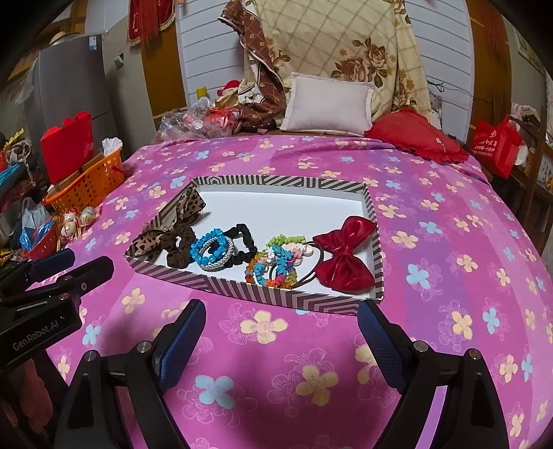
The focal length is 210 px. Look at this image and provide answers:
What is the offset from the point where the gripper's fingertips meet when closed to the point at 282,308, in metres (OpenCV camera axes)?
(0.003, 0.032, 0.093)

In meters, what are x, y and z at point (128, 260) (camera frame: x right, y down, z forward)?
(-0.216, 0.022, 0.250)

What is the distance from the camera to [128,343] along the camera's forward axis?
190mm

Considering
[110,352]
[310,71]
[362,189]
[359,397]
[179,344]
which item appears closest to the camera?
[179,344]

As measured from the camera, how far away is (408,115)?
25.81 inches

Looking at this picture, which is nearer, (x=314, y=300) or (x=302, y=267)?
(x=314, y=300)

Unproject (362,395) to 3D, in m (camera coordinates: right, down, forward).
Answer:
(0.075, 0.135, 0.145)

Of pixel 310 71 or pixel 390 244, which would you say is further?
pixel 310 71

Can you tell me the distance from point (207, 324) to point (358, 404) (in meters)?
0.174

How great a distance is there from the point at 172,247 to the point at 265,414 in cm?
23.9

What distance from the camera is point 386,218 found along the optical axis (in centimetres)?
32.2

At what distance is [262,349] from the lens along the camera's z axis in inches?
7.50

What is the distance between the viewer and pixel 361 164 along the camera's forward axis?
19.09 inches

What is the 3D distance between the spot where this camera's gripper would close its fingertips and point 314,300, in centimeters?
7.7

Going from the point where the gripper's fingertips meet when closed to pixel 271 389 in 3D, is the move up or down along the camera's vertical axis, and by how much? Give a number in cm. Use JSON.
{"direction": "down", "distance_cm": 9.3}

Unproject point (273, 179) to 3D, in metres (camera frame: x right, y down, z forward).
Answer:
(-0.010, -0.118, 0.371)

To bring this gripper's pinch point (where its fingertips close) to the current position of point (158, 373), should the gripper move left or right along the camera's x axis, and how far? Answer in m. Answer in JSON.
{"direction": "left", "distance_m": 0.046}

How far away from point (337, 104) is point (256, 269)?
2.996ft

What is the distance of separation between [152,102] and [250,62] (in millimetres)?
839

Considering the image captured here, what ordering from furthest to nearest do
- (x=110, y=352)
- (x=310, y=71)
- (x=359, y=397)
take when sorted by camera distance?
(x=310, y=71)
(x=110, y=352)
(x=359, y=397)

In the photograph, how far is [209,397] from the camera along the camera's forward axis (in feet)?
0.503

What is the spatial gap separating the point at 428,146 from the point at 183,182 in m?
0.767

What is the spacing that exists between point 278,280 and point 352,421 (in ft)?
0.546

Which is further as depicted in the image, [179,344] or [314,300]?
[314,300]

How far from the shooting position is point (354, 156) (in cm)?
52.7

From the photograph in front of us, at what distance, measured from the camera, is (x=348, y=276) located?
0.735 feet

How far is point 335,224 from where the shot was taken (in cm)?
31.4
